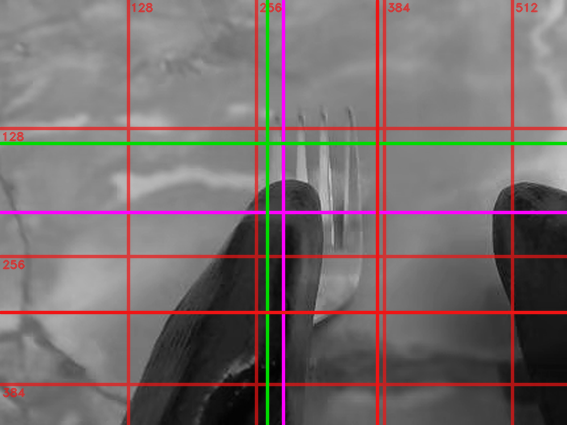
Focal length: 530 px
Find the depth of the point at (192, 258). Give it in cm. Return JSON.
{"answer_cm": 13.2}
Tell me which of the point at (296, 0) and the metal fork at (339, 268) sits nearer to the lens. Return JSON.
{"answer": "metal fork at (339, 268)"}
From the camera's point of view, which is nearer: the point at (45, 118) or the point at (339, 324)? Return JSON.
{"answer": "point at (339, 324)"}
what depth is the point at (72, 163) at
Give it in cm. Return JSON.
{"answer_cm": 17.2}
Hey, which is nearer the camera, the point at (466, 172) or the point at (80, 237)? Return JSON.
{"answer": "point at (466, 172)"}
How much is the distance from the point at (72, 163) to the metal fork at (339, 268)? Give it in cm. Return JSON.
{"answer_cm": 10.0}
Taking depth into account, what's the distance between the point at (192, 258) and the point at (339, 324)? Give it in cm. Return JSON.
{"answer_cm": 4.3}
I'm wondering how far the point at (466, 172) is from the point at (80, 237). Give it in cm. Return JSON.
{"answer_cm": 10.4}
